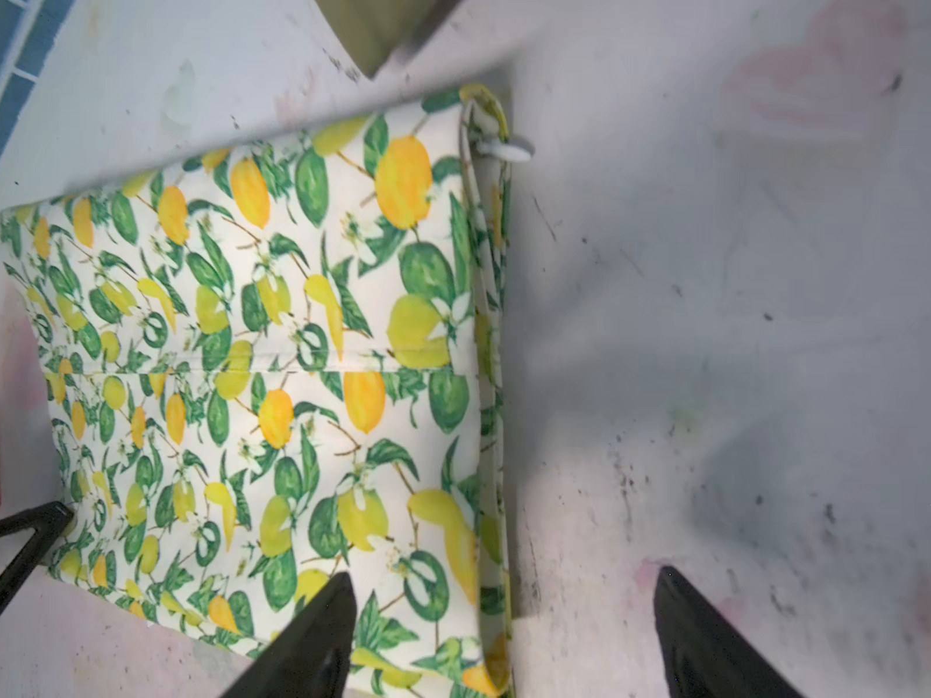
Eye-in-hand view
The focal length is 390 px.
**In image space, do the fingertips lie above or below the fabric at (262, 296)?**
The fingertips appear below the fabric at (262, 296) in the picture.

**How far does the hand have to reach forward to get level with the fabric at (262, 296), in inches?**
Around 3.7 in to go.

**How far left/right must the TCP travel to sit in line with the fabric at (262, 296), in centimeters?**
Around 9.5 cm left.

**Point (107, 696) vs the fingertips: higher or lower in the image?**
In the image, point (107, 696) appears lower than the fingertips.

